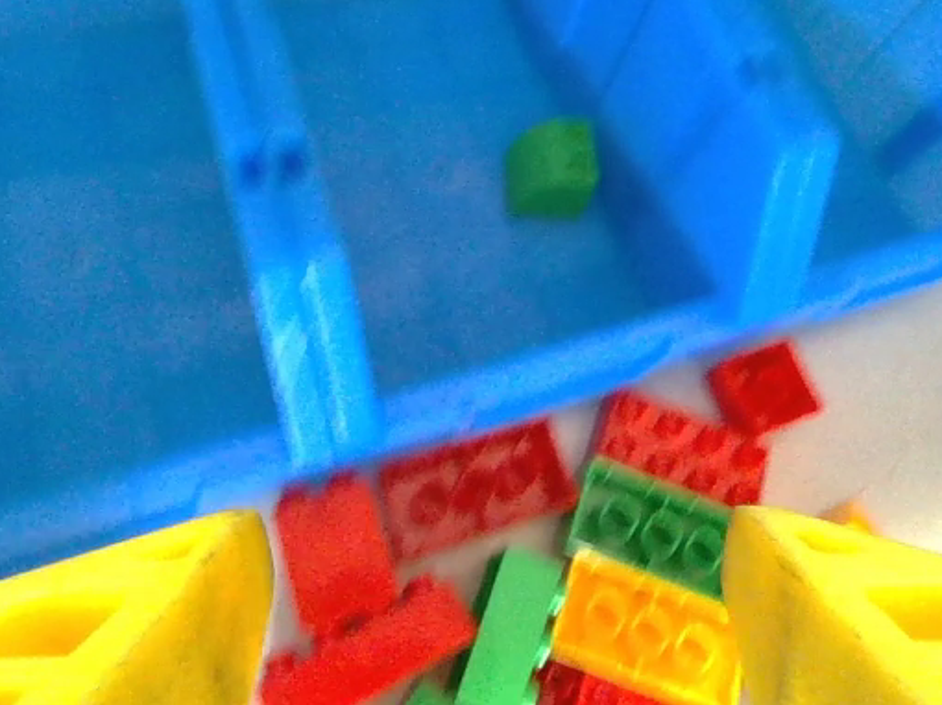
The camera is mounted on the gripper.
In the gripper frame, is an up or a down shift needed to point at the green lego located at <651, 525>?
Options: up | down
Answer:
down
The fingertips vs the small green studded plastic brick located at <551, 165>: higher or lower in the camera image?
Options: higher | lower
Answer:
lower
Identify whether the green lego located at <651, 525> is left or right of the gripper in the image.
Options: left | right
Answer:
right
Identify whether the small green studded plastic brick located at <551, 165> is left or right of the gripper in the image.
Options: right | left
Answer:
right
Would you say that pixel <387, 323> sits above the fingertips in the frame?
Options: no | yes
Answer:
yes
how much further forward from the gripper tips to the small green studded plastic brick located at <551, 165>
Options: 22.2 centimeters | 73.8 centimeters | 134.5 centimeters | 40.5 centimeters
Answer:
22.2 centimeters
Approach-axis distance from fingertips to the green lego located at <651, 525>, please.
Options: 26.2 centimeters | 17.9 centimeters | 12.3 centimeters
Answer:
12.3 centimeters
